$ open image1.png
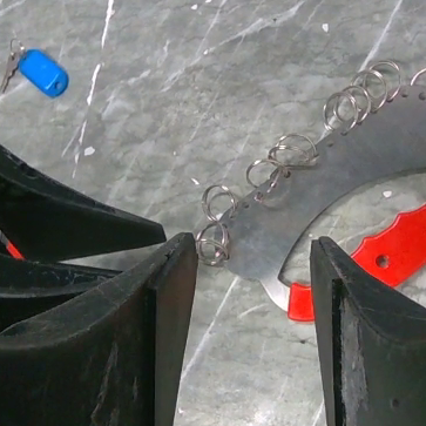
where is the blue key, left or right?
left
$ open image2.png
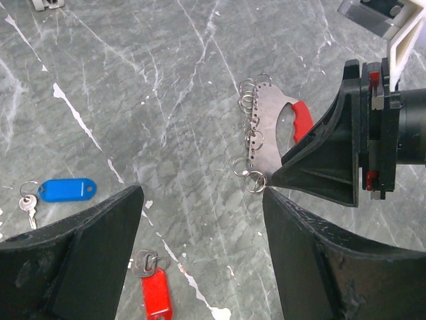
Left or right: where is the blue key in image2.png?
left
